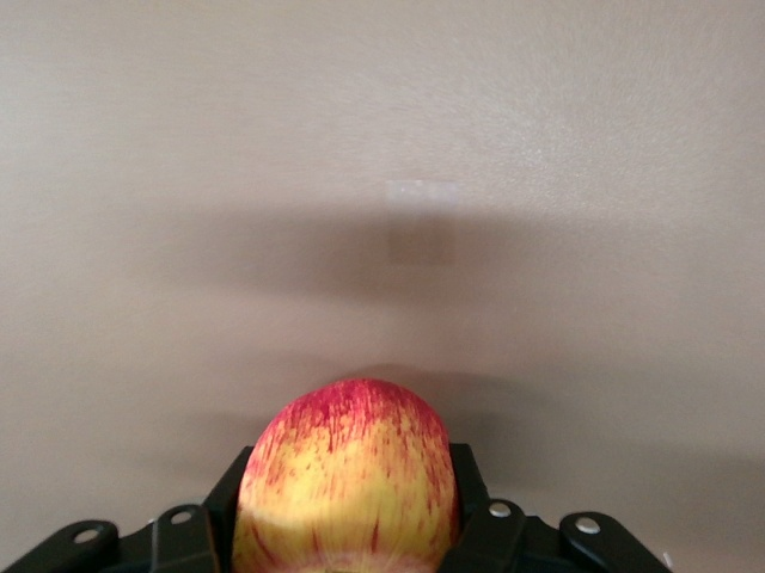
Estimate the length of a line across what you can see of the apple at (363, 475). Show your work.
Physical span ≈ 5.7 cm
Edges: (244, 475), (453, 475)
Span in the image = 453 − 244 = 209 px
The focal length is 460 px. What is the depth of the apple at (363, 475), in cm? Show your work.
Distance from the camera = focal length × physical span ÷ span in the image = 460 × 5.7 ÷ 209 = 12.5 cm
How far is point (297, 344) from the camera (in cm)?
17.5
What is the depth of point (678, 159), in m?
0.149
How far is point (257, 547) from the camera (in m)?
0.112
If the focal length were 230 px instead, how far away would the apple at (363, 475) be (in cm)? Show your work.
Distance from the camera = focal length × physical span ÷ span in the image = 230 × 5.7 ÷ 209 = 6.3 cm
